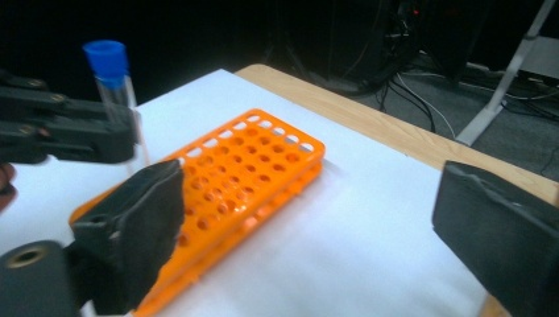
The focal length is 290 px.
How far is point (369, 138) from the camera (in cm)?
40.5
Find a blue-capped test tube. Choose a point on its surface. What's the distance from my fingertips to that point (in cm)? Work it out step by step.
Where the fingertips would meet: at (301, 174), depth ~ 11.2 cm
Blue-capped test tube: at (106, 52), depth ~ 13.4 cm
Forward = object depth - fingertip depth = 13.4 - 11.2 = 2.2 cm
Right of the fingertips ~ -9.0 cm
Down from the fingertips ~ -5.6 cm
Total distance = sqrt(forward**2 + right**2 + down**2) = sqrt(2.2**2 + (-9.0)**2 + (-5.6)**2) = 10.8 cm
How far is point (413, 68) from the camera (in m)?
1.897
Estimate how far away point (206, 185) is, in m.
0.288
